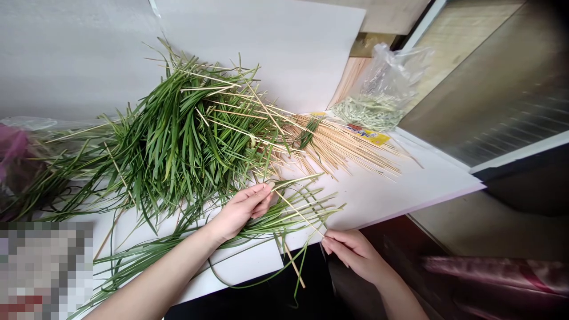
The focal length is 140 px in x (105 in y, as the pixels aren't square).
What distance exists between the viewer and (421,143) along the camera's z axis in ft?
1.591

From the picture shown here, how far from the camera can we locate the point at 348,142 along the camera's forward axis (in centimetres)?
46.3

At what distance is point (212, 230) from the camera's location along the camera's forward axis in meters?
0.192

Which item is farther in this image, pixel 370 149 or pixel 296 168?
pixel 370 149

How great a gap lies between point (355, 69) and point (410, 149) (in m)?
0.424

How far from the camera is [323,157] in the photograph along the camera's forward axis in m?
0.416

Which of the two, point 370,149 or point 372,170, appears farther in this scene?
point 370,149

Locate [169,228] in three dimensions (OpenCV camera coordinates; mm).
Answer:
(-200, 161, 258)

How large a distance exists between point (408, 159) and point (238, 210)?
1.681 ft

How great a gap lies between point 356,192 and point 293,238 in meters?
0.198

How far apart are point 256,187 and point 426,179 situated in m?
0.451

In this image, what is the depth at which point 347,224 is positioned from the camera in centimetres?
28.2

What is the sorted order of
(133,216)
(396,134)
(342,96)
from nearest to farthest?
1. (133,216)
2. (396,134)
3. (342,96)

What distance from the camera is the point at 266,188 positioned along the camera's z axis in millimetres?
233

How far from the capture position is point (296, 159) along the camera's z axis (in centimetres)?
40.8

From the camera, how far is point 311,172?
377 millimetres

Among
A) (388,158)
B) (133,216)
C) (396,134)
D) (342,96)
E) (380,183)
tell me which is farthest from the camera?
(342,96)

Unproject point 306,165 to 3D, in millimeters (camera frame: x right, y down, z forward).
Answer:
(77, 12, 394)

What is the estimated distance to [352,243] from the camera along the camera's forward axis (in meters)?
0.218

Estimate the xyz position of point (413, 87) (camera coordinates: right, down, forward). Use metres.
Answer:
(0.384, -0.282, 0.404)

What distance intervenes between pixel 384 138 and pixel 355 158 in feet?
0.609

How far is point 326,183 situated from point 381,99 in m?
0.413

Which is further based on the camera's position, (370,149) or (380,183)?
(370,149)
